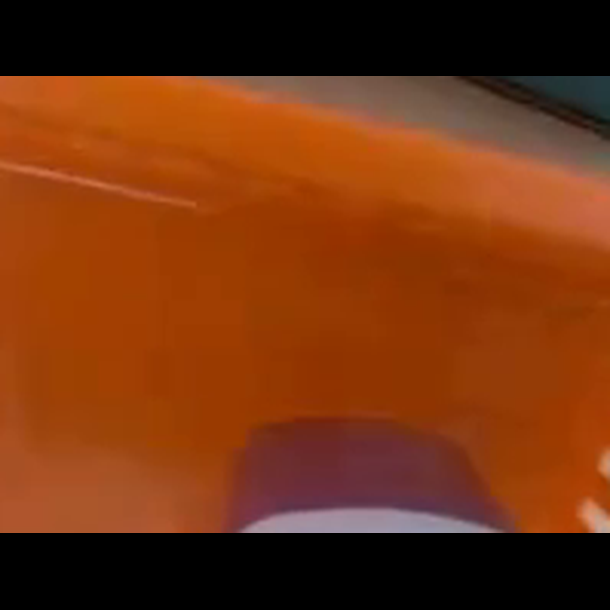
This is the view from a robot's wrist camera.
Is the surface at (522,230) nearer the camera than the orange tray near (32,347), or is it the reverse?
the surface at (522,230)
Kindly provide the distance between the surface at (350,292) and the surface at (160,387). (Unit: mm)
25 millimeters
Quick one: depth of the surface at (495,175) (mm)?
63 millimeters
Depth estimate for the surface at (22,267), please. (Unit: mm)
111 millimeters
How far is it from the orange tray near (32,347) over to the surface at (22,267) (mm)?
9 millimeters
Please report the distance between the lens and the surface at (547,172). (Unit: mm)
64 millimeters
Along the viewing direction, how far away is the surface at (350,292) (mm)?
116 millimeters
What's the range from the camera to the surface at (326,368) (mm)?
119 millimeters
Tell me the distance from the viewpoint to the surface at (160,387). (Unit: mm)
118 millimeters
